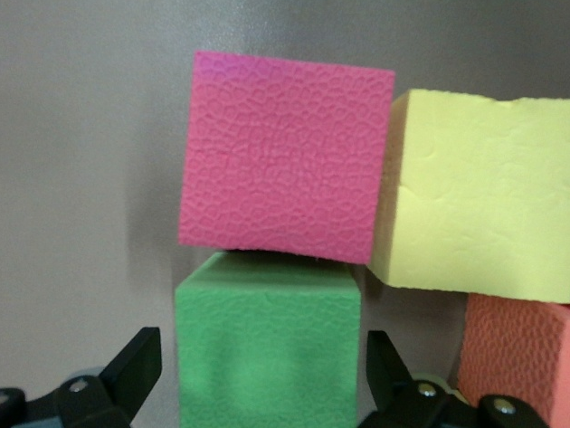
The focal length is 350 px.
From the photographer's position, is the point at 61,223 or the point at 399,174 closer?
the point at 399,174

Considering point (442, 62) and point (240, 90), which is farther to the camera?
point (442, 62)

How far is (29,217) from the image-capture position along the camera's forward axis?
167 mm

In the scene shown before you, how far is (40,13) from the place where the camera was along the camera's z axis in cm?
16.1

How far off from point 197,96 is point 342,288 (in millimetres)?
72

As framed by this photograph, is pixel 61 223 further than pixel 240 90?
Yes

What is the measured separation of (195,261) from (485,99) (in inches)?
5.26

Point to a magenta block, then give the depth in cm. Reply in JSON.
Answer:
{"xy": [286, 158], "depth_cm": 10.7}

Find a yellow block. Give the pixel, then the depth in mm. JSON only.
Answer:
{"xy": [479, 195], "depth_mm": 107}

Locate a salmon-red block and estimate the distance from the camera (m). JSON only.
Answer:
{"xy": [519, 358], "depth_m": 0.128}

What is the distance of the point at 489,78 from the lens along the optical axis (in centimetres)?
16.1

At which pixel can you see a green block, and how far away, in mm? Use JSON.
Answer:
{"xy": [268, 348], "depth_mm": 105}

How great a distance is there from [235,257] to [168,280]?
0.05 m

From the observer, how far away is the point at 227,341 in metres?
0.10

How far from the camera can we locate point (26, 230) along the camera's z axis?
0.548 feet

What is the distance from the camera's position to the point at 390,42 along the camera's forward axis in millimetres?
161

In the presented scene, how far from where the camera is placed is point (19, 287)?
0.555 feet

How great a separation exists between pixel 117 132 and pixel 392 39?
0.14 metres

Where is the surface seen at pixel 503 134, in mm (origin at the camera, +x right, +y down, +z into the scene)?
(67, -24, 106)

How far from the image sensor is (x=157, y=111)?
0.16 metres

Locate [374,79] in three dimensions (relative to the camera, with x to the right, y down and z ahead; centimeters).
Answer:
(2.7, -4.0, 10.5)
